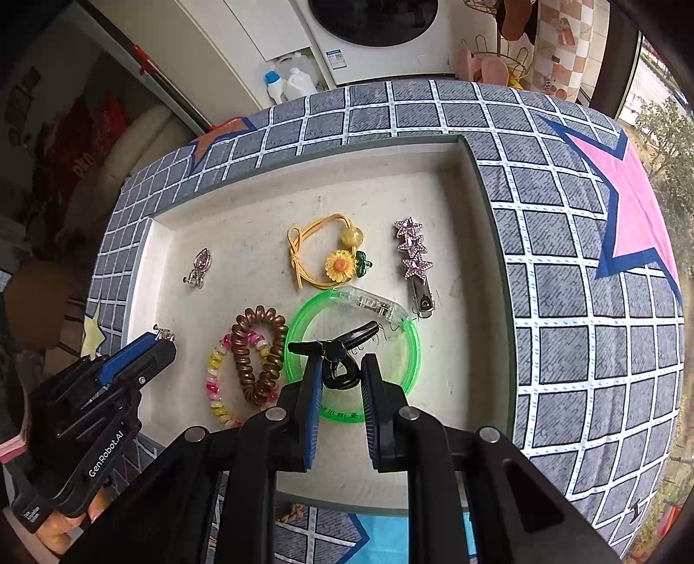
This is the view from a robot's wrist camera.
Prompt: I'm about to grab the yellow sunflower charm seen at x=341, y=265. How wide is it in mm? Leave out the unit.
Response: 18

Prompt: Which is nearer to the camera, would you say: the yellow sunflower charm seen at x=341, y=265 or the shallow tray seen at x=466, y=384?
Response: shallow tray

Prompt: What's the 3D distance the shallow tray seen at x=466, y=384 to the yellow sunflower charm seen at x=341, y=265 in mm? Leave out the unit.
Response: 98

